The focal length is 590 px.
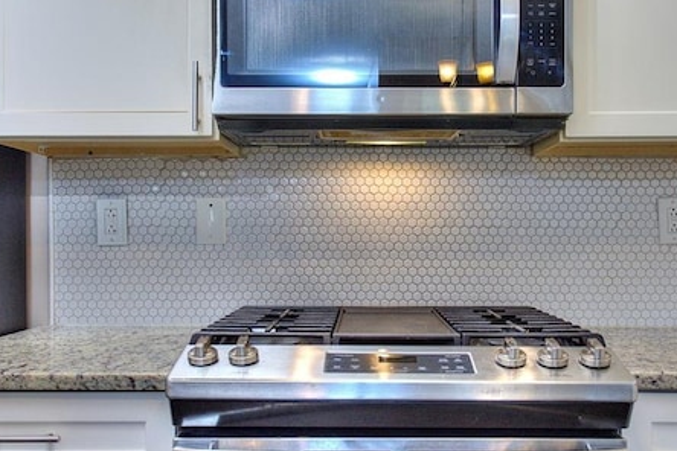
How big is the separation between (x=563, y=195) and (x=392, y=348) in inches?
29.0

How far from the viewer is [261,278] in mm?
1617

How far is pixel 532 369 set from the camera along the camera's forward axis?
3.31ft

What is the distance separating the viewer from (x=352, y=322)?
1321 mm

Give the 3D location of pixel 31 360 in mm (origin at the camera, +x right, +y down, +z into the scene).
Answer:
(-607, 269, 1217)

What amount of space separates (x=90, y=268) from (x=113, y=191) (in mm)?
220

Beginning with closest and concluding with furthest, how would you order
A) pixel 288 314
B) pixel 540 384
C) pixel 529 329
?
pixel 540 384, pixel 529 329, pixel 288 314

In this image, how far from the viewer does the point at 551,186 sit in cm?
155

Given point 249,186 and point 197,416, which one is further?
point 249,186

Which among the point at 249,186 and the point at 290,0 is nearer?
the point at 290,0

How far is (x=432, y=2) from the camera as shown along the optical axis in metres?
1.25

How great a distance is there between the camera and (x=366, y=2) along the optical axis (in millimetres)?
1263

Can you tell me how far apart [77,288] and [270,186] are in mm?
591

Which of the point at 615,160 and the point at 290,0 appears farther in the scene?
the point at 615,160

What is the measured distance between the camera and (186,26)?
133cm

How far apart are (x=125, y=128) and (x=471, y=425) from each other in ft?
3.15

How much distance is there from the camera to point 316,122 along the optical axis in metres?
1.33

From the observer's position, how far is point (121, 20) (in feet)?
4.39

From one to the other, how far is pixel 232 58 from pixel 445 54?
1.49 ft

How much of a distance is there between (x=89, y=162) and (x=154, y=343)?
0.58 m

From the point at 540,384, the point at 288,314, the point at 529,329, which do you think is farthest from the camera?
the point at 288,314

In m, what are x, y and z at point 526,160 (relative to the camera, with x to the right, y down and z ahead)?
(0.51, -0.18, 1.56)

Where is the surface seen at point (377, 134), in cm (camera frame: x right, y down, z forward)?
(10, -22, 144)
